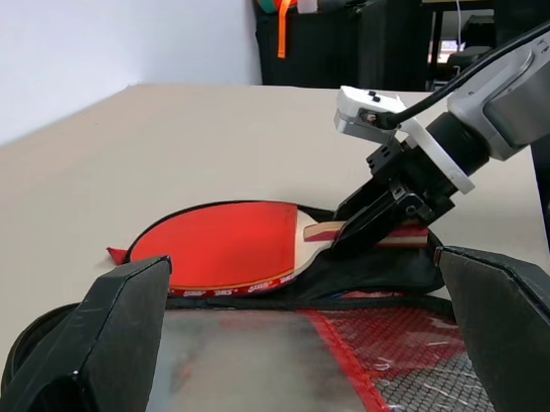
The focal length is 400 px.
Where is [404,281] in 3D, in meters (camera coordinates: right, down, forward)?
(0.089, 0.053, 0.271)

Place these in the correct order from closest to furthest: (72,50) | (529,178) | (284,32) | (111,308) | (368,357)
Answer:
(111,308)
(368,357)
(529,178)
(72,50)
(284,32)

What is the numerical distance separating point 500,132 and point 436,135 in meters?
0.038

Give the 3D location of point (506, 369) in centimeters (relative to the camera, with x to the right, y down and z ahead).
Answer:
(4.5, 3.2, 7.5)

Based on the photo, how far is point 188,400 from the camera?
0.224 metres

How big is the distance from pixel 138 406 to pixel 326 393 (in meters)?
0.167

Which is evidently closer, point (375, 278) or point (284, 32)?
point (375, 278)

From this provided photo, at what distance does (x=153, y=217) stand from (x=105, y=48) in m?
0.572

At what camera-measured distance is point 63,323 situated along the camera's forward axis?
0.214 feet

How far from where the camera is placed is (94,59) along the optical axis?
2.558 feet

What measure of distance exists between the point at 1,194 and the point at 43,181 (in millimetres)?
48

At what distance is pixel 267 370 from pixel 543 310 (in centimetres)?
19.5

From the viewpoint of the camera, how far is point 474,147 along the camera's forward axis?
26.6 cm

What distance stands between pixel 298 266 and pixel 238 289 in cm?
4.6

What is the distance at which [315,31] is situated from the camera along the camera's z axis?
101.9 centimetres

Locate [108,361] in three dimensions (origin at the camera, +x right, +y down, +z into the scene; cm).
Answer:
(-2.8, 2.6, 6.3)

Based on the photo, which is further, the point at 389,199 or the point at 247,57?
the point at 247,57

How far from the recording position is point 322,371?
0.753ft

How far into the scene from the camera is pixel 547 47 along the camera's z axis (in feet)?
0.761

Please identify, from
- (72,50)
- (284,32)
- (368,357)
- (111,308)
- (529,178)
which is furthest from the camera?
(284,32)

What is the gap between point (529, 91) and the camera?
0.238 meters

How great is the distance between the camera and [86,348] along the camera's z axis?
0.059 meters
